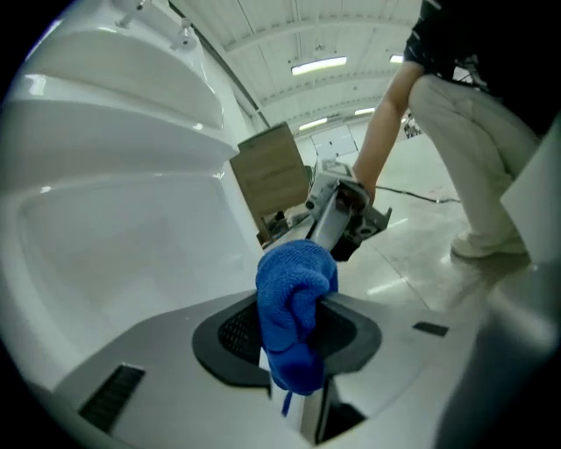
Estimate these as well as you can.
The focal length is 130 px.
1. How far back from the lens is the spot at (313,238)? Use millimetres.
I'd estimate 148 mm.
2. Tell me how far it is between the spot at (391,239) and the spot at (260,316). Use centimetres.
Straight line: 52.9 cm.
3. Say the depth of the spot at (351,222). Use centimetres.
About 19.9 cm.
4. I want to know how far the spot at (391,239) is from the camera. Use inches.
16.0 in from the camera.
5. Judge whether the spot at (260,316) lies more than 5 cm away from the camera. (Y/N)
Y.
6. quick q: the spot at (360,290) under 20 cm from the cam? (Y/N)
N.
